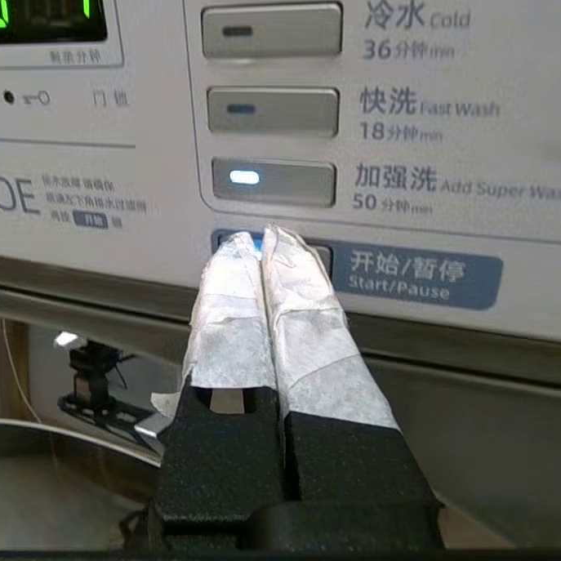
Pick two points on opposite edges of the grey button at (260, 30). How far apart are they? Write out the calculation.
Physical size ~ 3.0 cm
Edge pixels: (203, 33), (341, 28)
Size in pixels = sqrt((341 - 203)**2 + (33 - 28)**2) = 138 px
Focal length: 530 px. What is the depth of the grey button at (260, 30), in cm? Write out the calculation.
Depth = focal length * physical size / size in pixels = 530 * 3.0 / 138 = 11.5 cm
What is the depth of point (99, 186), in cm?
14.6
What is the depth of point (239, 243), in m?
0.132
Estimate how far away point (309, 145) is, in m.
0.119
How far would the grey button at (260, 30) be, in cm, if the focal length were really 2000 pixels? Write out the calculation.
Depth = focal length * physical size / size in pixels = 2000 * 3.0 / 138 = 43.5 cm
